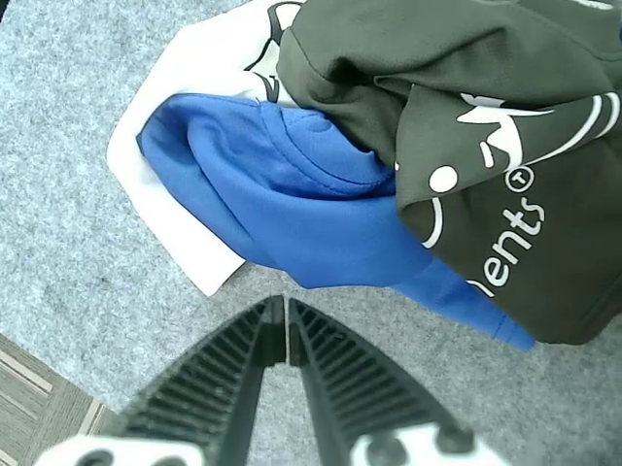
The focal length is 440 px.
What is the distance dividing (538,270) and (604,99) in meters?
0.07

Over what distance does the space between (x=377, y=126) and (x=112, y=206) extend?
0.20m

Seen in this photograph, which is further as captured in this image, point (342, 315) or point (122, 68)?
point (122, 68)

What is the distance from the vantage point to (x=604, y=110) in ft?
0.55

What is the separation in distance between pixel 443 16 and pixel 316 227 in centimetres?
9.4

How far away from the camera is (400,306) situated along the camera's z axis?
0.26 meters

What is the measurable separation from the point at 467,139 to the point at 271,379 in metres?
0.19

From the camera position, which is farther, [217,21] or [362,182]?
[217,21]

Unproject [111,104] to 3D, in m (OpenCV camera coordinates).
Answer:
(-0.134, -0.088, 0.300)

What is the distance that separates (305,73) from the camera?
6.72 inches

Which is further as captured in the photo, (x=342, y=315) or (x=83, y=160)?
(x=83, y=160)

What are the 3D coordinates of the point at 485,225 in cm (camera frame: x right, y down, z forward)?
(7.7, -0.4, 19.1)

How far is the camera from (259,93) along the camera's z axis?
0.18 metres

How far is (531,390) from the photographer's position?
0.24 metres

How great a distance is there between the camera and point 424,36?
0.16m

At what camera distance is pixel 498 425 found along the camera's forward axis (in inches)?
9.77

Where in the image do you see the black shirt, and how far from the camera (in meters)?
(487, 146), 0.165 meters

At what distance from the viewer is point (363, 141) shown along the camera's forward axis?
18.0 cm
